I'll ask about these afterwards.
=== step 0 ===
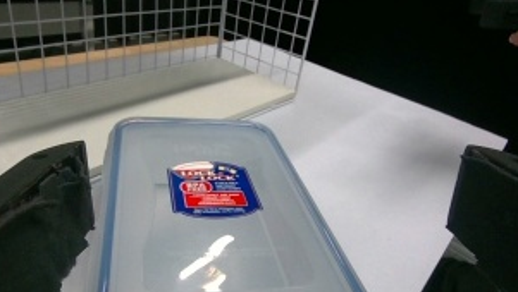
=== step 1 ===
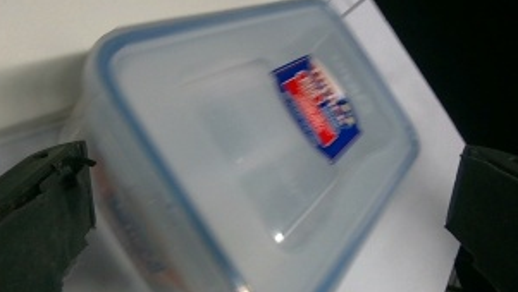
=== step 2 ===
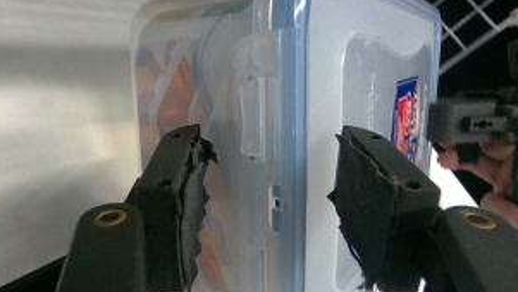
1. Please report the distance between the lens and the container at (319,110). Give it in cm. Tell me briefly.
Approximately 10.2 cm.
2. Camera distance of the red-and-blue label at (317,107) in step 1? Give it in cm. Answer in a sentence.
It's about 18.6 cm away.
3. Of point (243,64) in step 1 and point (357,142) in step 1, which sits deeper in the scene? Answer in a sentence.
Point (357,142) in step 1 is the more distant one.
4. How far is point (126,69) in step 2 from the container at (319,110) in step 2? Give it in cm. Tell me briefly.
Roughly 12.1 cm.
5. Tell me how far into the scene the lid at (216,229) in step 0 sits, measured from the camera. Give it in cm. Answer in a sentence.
It's roughly 19.7 cm from the lens.
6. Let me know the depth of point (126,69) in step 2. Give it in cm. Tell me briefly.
Maybe 18.4 cm.
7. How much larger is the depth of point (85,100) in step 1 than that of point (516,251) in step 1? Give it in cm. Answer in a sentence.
Point (85,100) in step 1 sits 4.6 cm further back.
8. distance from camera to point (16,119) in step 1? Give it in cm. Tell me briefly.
Roughly 14.5 cm from the viewpoint.
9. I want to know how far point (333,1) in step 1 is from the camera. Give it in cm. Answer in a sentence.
I'd estimate 43.7 cm.
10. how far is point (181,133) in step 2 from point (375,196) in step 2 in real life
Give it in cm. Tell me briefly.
About 5.1 cm apart.
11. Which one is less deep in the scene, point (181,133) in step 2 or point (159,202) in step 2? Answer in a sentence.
I'd say point (159,202) in step 2.
